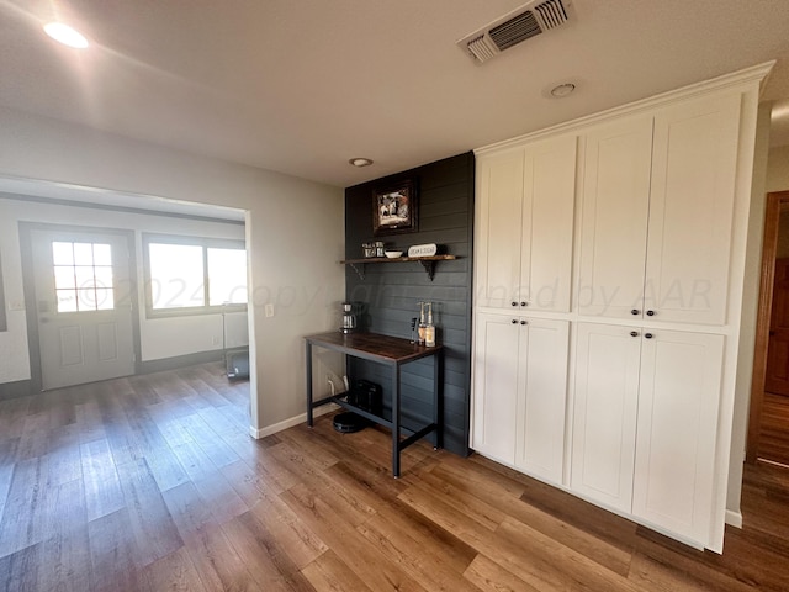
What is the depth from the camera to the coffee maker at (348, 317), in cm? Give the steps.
Edge pixels: (349, 301), (349, 332)
Actual span across the view ≈ 31.9 cm
Apparent span = 332 - 301 = 31 px
Focal length ≈ 310 px
Distance = focal length × actual span / apparent span = 310 × 31.9 / 31 = 319.0 cm
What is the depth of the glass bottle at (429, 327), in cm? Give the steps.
Edge pixels: (431, 302), (429, 347)
Actual span across the view ≈ 37.3 cm
Apparent span = √((431 - 429)² + (347 - 302)²) = 45 px
Distance = focal length × actual span / apparent span = 310 × 37.3 / 45 = 257.0 cm
